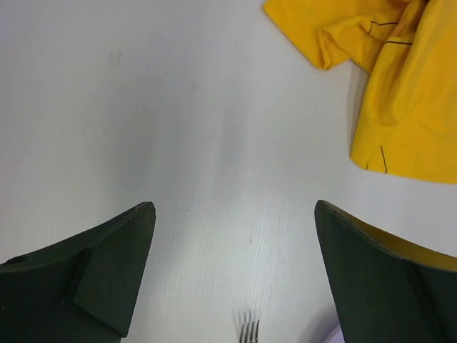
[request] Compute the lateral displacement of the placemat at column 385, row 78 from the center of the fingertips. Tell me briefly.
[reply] About 19.9 centimetres to the right, I think.
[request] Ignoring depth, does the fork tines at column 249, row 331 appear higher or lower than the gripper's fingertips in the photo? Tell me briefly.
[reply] The fork tines at column 249, row 331 is lower in the photo.
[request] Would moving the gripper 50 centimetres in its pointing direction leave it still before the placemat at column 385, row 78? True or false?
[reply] False
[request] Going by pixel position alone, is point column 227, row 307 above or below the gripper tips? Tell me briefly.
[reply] In the camera image, point column 227, row 307 is below the gripper tips.
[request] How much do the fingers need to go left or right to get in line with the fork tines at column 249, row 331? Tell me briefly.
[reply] Roughly 2.1 centimetres to the right.
